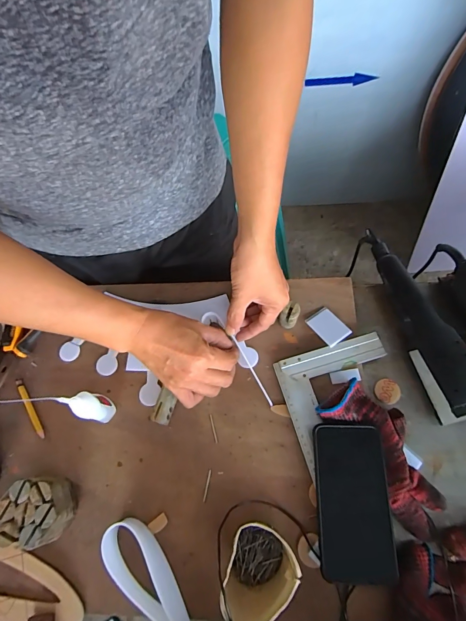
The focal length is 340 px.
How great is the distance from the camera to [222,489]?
1.426 feet

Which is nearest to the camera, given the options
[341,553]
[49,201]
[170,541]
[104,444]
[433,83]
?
[49,201]

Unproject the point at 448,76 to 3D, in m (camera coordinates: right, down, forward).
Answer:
(0.614, -0.665, 0.981)

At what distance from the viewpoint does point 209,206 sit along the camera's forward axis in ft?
1.651

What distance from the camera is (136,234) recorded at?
18.34 inches

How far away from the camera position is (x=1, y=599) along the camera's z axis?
1.323 ft

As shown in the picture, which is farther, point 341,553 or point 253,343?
point 253,343

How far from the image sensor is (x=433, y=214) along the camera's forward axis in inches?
44.46

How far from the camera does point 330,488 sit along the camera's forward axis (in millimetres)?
402

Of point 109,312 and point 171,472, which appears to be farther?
point 171,472

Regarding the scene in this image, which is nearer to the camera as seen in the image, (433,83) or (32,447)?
(32,447)

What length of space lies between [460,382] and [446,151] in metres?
0.900

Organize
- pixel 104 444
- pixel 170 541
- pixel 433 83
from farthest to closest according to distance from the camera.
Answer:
pixel 433 83
pixel 104 444
pixel 170 541

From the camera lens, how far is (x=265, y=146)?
14.54 inches

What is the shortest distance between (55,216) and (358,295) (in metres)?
0.430

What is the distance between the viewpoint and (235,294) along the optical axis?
1.434 ft

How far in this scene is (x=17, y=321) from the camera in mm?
333

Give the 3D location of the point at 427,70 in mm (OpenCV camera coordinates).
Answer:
(570, -702, 1011)

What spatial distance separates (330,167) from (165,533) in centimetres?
128.3

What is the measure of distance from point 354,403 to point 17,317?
1.289 ft

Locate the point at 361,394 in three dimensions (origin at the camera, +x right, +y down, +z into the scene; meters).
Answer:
(0.167, 0.110, 0.448)

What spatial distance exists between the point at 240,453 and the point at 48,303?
0.292 m

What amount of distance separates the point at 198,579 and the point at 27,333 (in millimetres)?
399
